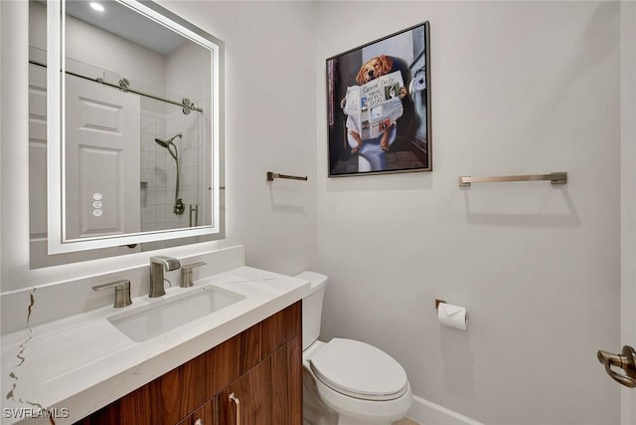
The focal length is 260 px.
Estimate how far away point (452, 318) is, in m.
1.258
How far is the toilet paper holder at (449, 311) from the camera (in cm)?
135.4
